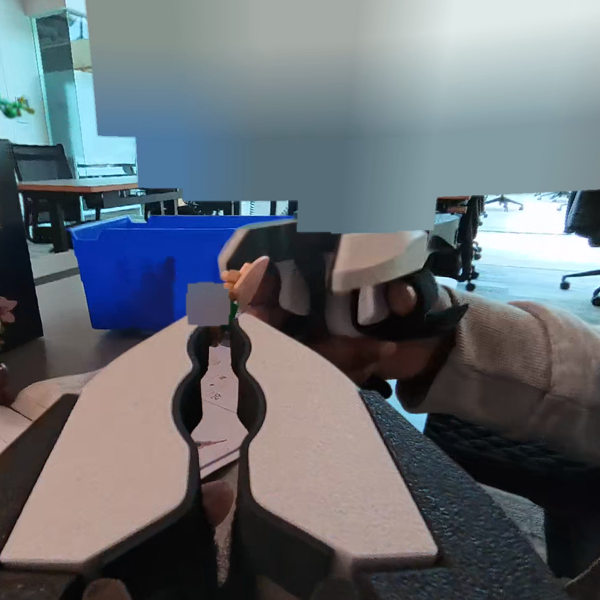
The distance between the lens and pixel 531,459 is 35.6 cm.
Measured from the camera, pixel 271,411 is 8.8 cm away.
Of pixel 376,455 and pixel 505,250, the one nearer the lens is pixel 376,455.
The distance between the camera and pixel 549,311 comes out to 30.8 cm.
The direct distance between pixel 271,411 and pixel 549,311 works out to 26.9 cm.
In the comparison between pixel 42,191 and pixel 85,544, the closer to the camera is pixel 85,544.
As the crow flies, pixel 85,544 to pixel 531,459 is 36.8 cm.
From pixel 376,455 to pixel 42,191 it is 303.1 cm.
